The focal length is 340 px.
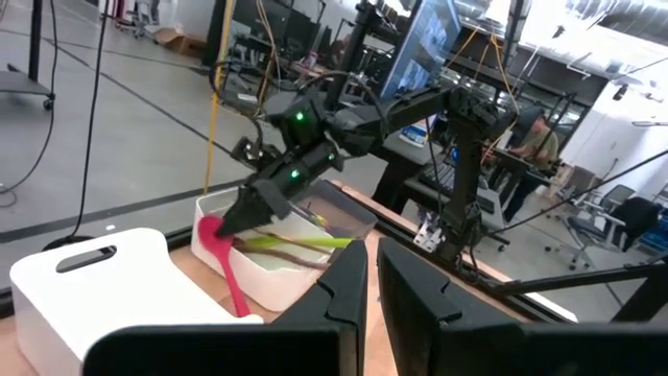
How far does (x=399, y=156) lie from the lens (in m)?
1.171

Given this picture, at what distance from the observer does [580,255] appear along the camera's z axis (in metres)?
3.912

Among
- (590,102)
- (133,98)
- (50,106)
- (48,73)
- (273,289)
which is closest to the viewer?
(273,289)

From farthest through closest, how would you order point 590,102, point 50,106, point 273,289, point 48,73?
point 590,102, point 48,73, point 50,106, point 273,289

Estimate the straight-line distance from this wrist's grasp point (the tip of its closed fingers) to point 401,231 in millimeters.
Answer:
780

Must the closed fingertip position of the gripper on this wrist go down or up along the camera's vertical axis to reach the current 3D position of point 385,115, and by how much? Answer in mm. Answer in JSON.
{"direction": "up", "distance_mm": 133}

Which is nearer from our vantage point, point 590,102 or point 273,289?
point 273,289

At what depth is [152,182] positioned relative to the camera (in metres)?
2.352

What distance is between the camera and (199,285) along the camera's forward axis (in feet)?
1.498

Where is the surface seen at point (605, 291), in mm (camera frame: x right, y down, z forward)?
(2908, 1083, 3610)

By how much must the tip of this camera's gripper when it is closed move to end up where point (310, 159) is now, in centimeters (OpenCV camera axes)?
(-4.7, -6.4, 36.7)

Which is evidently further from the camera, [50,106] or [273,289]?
[50,106]

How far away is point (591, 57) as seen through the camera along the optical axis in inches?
159.10

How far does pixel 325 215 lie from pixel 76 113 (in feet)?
10.029

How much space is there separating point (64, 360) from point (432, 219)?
827 mm

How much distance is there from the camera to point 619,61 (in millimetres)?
3980

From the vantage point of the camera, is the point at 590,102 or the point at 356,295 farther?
the point at 590,102

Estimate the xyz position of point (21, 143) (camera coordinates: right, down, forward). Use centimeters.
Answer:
(-201.8, -30.7, 214.1)

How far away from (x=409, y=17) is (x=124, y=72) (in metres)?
4.432

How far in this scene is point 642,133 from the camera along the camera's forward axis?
4.129m

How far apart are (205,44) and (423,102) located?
596.1 centimetres

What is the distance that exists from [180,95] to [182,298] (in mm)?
4478

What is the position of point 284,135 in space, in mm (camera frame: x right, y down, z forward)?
(-71, -76, 457)

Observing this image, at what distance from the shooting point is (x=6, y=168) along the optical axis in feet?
6.211

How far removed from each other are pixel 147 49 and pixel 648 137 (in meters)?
7.116

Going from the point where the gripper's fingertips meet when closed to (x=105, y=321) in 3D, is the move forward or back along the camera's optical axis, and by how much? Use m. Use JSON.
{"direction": "forward", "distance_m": 0.211}

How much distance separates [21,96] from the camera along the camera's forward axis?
8.829 feet
